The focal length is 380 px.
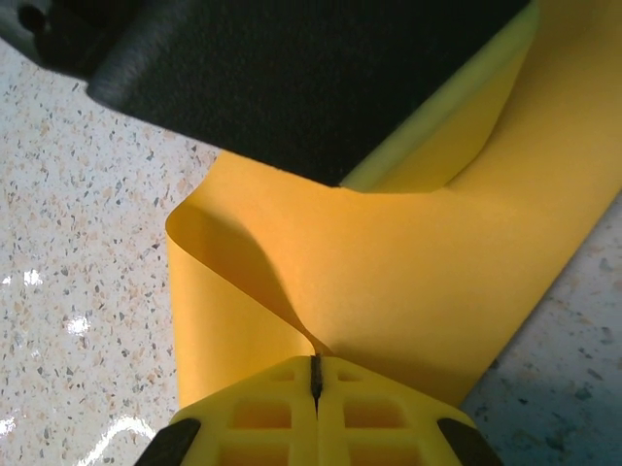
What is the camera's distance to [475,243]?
0.275ft

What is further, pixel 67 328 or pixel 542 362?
pixel 67 328

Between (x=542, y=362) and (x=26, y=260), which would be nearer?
(x=542, y=362)

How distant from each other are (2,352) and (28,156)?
0.09 meters

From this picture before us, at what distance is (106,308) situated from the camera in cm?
13.5

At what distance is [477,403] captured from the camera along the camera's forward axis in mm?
83

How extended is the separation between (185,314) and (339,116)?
80 millimetres

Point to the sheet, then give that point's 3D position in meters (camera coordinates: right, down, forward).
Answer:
(408, 282), at (0.023, 0.011, 0.089)

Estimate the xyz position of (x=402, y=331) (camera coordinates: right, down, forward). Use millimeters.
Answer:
(21, 22, 89)

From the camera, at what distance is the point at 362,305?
9.4cm

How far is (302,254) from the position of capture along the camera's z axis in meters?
0.10

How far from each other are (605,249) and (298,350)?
73mm

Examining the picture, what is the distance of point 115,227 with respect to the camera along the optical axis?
0.14 meters

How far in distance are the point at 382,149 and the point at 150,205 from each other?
0.331 ft

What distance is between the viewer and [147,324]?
0.13 m

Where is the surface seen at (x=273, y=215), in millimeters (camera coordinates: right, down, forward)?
(-11, -6, 106)

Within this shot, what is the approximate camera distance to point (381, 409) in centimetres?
7.0
